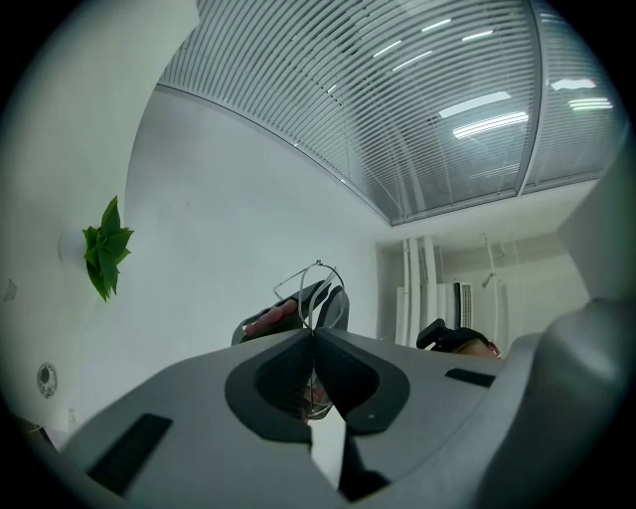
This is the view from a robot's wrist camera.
1. What's the 3D distance the spot at (423, 312) to the spot at (218, 221)? Roughly is fine. Tell me briefly.
Straight line: 1697 mm.
2. What's the 3D distance the spot at (409, 237) to the spot at (190, 217)? Roughly is fine. Tell me briefly.
Straight line: 1655 mm.
3. What's the 3D distance the spot at (351, 166) to the spot at (428, 150)? Roughly is fine. Tell me briefly.
Straight line: 371 mm.
4. What's the z-distance of the spot at (428, 150) from the camera? Roughly is fine. Tell me briefly.
500 mm, roughly.
